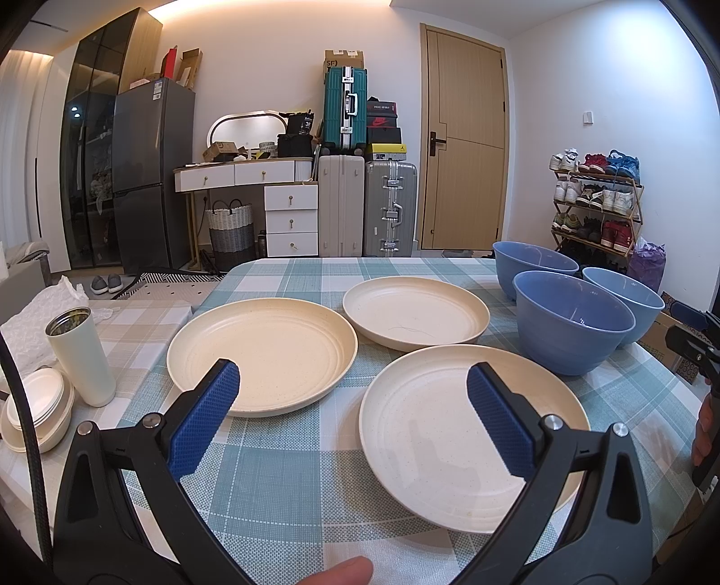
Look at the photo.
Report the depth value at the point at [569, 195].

Around 159.9 centimeters

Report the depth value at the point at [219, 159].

Around 189.0 centimeters

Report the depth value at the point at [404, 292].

Around 51.9 centimeters

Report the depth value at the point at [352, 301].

Around 46.5 centimeters

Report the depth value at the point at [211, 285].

Around 192.8 centimeters

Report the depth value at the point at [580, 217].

Around 169.8 centimeters

